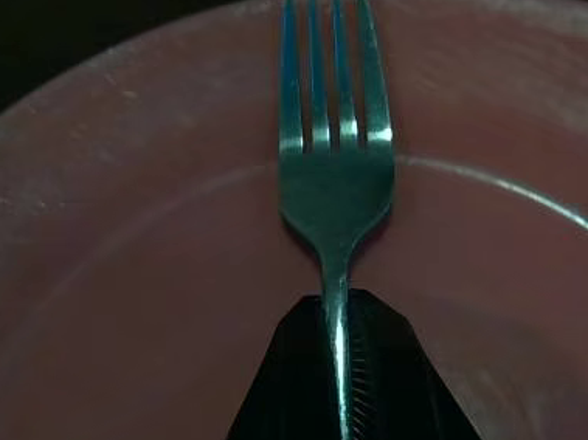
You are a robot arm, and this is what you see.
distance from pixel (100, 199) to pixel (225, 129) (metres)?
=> approximately 0.029 metres
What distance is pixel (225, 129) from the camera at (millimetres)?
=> approximately 129 millimetres
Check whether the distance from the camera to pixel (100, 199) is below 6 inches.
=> yes
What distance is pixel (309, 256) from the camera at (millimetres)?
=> approximately 122 millimetres
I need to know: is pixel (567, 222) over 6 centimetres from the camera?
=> yes
